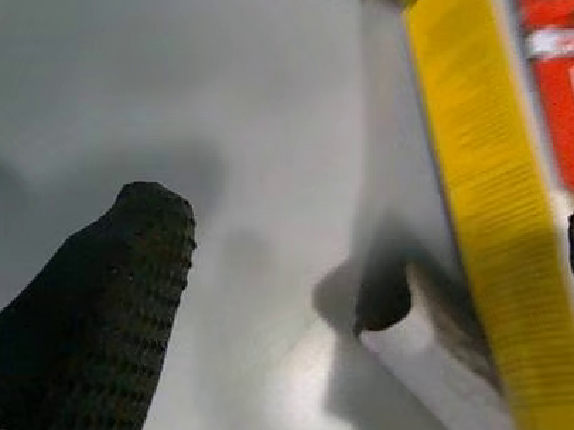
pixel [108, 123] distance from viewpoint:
15.7 cm
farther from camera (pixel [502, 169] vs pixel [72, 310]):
pixel [502, 169]
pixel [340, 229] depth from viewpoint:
17.6 cm
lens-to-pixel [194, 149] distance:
16.3 cm
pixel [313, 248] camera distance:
17.3 cm
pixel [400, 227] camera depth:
18.3 cm
